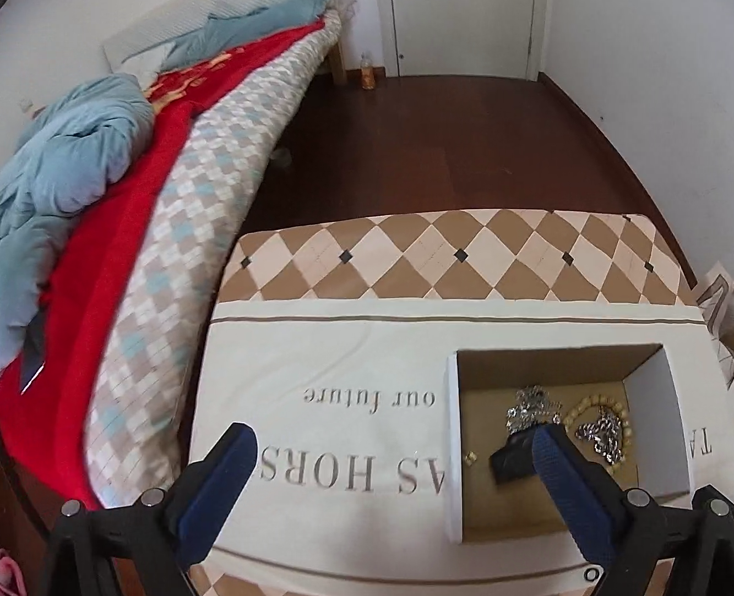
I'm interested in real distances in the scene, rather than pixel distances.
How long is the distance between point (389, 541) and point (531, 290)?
260mm

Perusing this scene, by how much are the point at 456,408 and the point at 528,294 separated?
17.0 cm

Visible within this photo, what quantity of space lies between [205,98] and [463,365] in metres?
0.85

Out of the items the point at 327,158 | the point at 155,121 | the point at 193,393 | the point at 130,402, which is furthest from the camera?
the point at 327,158

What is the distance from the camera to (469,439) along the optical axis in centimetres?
23.7

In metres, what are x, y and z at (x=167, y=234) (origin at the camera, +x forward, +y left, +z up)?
(0.413, 0.282, 0.095)

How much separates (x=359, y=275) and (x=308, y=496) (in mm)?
213

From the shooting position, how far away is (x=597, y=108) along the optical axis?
109.1 cm

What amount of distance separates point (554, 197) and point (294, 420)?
43.85 inches

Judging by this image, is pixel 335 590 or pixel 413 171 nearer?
pixel 335 590

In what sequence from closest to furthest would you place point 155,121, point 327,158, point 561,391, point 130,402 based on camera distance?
1. point 561,391
2. point 130,402
3. point 155,121
4. point 327,158

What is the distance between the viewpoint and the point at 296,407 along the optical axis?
273mm

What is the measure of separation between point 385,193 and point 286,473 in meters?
0.98

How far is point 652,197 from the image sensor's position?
33.33 inches

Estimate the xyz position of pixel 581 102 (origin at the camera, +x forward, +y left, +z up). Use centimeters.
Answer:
(121.5, -102.5, 100.8)

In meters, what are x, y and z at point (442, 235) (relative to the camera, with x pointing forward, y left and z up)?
(0.354, -0.081, 0.068)

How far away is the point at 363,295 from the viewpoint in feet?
1.07

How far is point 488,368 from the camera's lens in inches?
8.86

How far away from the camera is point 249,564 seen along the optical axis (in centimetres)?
19.9

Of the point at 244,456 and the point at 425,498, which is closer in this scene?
the point at 244,456

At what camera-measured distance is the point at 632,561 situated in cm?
3.4

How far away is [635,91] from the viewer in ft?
2.56

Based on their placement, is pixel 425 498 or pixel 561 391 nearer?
pixel 425 498
